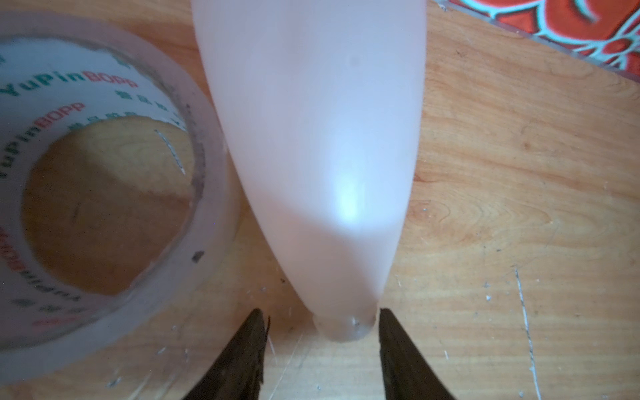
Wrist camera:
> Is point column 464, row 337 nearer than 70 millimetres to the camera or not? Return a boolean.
false
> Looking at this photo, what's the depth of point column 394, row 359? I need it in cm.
7.5 centimetres, roughly.
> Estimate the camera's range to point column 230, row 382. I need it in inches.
About 2.5 inches.
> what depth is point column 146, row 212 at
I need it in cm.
Roughly 10.1 centimetres from the viewpoint.
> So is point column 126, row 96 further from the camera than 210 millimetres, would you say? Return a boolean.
false
